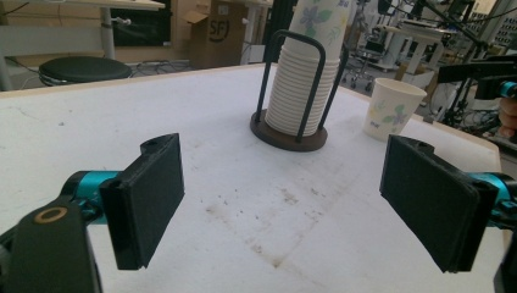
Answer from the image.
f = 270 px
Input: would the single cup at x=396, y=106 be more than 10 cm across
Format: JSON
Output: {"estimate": false}
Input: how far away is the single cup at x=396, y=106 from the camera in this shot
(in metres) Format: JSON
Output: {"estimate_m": 0.374}
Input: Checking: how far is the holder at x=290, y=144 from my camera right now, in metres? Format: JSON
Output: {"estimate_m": 0.325}
